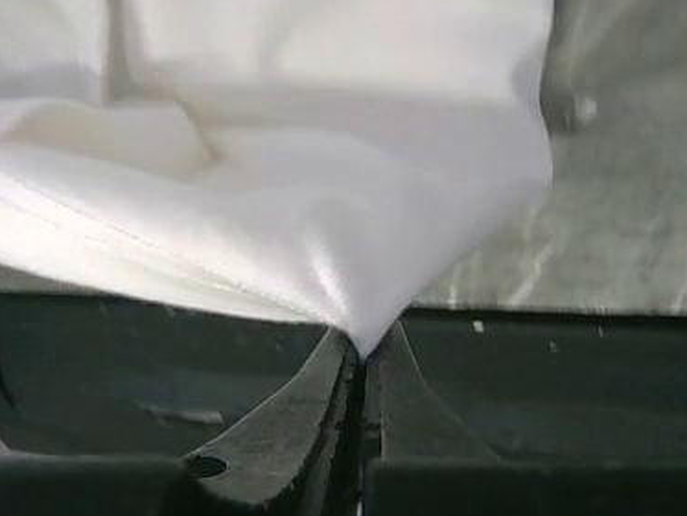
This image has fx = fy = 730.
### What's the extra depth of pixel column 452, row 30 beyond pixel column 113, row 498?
Close to 6.1 inches.

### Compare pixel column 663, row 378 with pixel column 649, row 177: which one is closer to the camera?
Pixel column 649, row 177, it seems.

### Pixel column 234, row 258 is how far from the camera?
Approximately 6.0 inches.

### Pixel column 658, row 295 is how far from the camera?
Depth: 8.7 inches.

